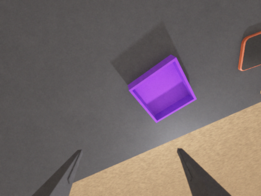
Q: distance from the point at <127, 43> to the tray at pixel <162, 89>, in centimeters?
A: roughly 12.4 cm
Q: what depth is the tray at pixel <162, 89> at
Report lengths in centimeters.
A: roughly 27.7 cm
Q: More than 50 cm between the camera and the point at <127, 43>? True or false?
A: false
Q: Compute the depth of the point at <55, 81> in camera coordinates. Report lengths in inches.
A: roughly 9.6 in
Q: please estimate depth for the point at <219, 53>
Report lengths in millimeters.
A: roughly 252 mm
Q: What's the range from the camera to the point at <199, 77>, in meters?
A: roughly 0.275 m
